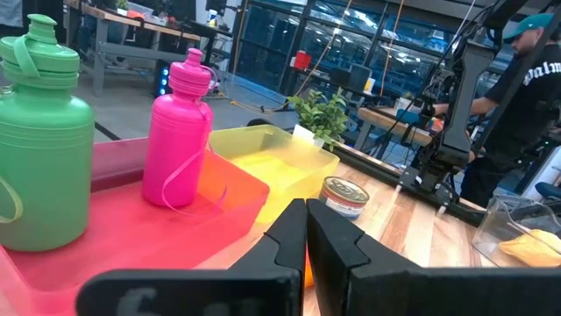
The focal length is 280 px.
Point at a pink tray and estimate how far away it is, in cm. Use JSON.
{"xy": [141, 235], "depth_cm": 32.3}
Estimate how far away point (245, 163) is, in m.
0.585
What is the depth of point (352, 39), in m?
4.289
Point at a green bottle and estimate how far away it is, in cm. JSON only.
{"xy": [46, 117], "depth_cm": 22.0}
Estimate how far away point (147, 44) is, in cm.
332.3
